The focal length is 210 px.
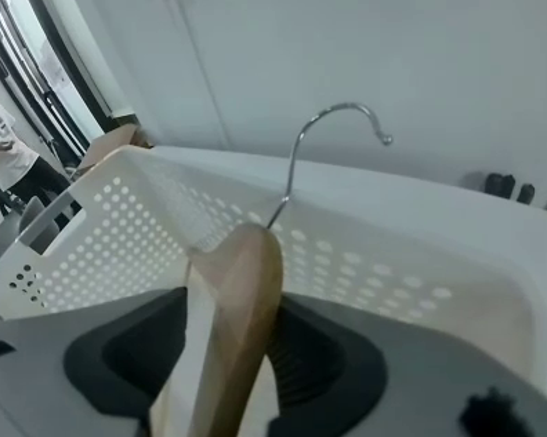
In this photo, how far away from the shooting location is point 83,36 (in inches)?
24.72

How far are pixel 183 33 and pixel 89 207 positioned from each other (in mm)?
513

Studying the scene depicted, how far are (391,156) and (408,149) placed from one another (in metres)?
0.045

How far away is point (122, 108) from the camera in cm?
108.4

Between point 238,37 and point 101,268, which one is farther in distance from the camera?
point 238,37

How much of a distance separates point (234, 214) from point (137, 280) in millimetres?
236

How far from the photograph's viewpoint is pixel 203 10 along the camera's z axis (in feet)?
1.058

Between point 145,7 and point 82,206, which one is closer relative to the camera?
point 82,206

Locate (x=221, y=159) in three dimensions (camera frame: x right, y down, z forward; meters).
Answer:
(-0.152, -0.177, 0.587)

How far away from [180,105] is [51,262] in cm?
61.9

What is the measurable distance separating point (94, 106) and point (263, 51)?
5.029ft

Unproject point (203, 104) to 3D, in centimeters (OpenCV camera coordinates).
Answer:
(-20.8, -35.8, 55.9)

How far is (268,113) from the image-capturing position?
52.7 centimetres

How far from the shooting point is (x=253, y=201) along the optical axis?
0.139 meters

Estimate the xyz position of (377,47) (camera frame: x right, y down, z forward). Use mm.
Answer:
(224, -321, 320)

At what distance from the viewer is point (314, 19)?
30.8cm

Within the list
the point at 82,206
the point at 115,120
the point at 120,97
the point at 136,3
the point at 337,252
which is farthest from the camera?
the point at 115,120

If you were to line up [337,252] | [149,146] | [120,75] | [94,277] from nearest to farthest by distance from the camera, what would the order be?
[337,252] → [94,277] → [120,75] → [149,146]

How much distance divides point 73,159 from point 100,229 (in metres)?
2.932

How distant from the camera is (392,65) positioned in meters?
0.338

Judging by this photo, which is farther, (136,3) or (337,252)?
(136,3)

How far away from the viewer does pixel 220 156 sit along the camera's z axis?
59.5 centimetres

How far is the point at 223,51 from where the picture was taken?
408 millimetres
